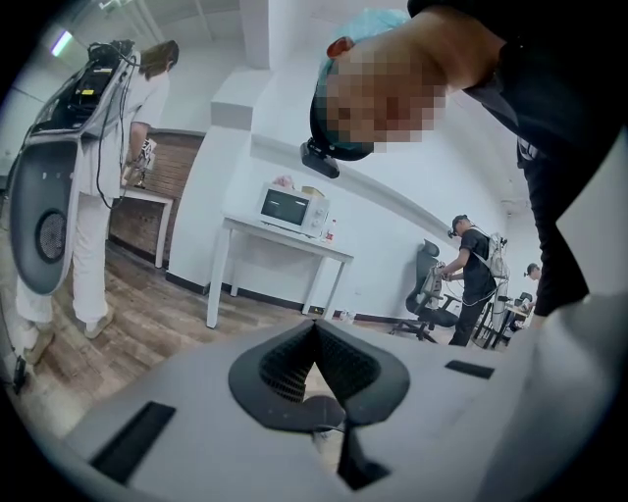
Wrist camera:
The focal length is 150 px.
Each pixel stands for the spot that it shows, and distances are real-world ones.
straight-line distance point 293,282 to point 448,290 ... 2.33 meters
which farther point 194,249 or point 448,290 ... Point 448,290
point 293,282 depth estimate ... 1.43 meters
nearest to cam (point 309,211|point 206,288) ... Point 309,211
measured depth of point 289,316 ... 1.33 meters
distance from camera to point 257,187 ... 1.26 meters
